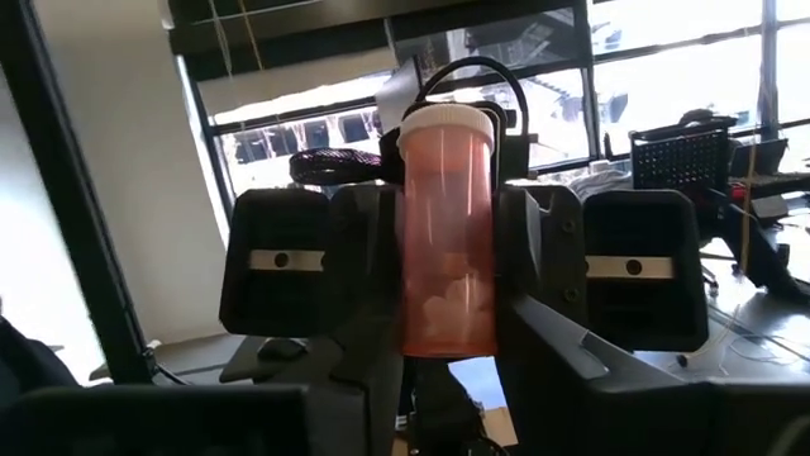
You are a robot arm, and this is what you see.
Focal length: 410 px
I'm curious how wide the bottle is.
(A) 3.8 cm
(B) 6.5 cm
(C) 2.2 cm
C
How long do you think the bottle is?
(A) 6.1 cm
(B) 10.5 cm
A
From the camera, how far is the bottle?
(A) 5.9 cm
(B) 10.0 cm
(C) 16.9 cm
B
